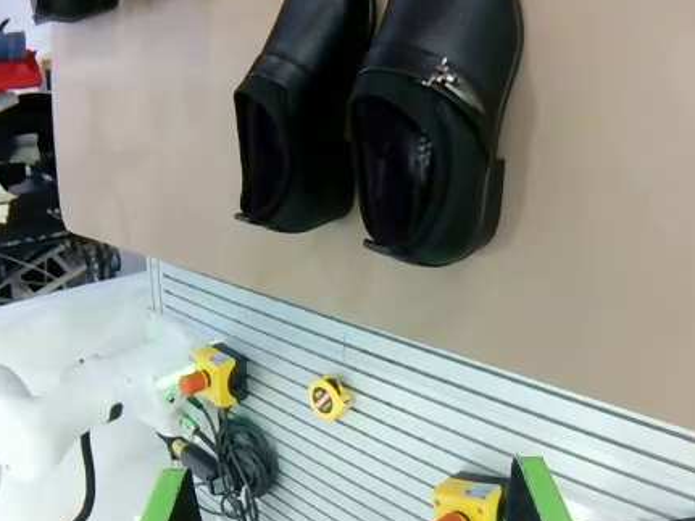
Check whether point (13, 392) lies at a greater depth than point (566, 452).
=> Yes.
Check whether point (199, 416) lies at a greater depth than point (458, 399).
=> Yes.
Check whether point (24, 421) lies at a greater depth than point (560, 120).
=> Yes.
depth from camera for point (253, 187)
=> 46.6 cm.
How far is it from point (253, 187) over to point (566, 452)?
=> 40.9 cm.
